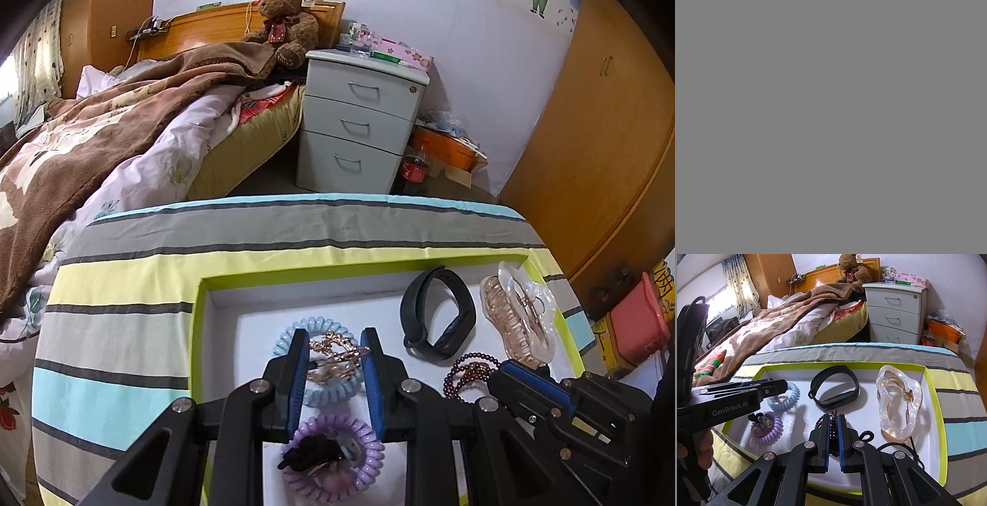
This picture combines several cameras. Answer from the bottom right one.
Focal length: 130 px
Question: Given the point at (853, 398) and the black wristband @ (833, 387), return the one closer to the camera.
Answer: point at (853, 398)

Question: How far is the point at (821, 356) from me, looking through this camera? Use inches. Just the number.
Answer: 10.3

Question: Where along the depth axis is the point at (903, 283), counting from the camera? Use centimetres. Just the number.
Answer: 66.9

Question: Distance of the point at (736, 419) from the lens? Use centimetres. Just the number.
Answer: 16.5

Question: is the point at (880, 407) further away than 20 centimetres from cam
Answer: No

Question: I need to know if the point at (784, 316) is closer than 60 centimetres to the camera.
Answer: No

